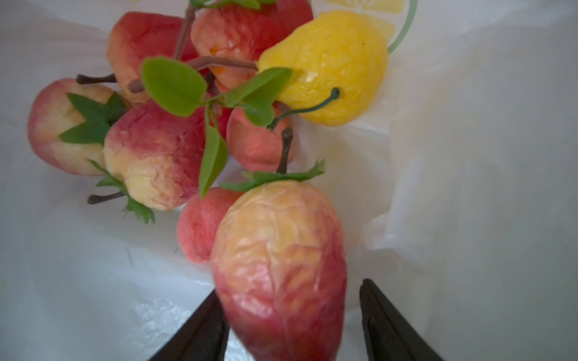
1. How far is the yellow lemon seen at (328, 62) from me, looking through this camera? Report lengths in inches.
3.8 in.
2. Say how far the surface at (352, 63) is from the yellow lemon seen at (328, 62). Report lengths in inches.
0.5 in.
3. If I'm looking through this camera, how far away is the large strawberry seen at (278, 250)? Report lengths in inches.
2.7 in.
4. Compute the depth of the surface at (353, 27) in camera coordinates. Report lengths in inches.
3.9 in.
